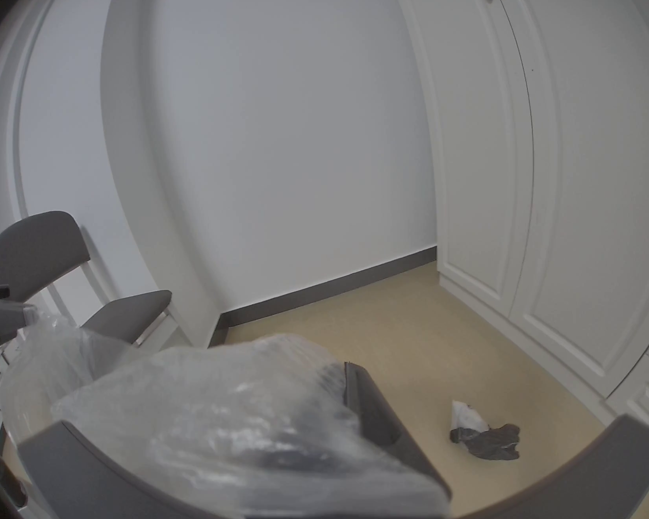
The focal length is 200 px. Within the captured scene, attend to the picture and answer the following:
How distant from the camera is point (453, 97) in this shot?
1.479ft

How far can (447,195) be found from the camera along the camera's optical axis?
653mm

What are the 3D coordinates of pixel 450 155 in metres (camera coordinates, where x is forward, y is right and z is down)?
(0.567, 0.420, -0.353)

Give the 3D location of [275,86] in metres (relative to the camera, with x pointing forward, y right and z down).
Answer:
(0.639, -0.199, -0.665)

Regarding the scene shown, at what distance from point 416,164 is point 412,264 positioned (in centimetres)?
52.8

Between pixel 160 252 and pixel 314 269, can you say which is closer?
pixel 160 252

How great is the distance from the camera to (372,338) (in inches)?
28.55

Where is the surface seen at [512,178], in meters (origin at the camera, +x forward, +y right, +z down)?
(0.374, 0.478, -0.212)

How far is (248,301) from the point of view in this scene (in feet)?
3.14

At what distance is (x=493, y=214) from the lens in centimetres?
47.6

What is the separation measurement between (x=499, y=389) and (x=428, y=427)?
0.24m

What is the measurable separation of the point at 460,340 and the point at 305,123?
3.266 feet

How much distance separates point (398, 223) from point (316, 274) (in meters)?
0.47

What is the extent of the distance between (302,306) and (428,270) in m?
0.70

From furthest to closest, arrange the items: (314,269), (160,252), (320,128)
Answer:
(314,269)
(320,128)
(160,252)

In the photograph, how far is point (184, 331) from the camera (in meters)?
0.47

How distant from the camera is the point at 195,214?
0.77m

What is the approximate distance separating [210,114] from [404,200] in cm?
92.0

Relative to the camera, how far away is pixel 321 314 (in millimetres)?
930

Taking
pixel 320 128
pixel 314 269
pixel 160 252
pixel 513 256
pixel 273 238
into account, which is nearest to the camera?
pixel 513 256

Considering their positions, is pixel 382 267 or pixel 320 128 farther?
pixel 382 267

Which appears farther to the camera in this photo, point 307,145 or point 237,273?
point 237,273

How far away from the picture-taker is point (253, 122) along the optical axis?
681mm
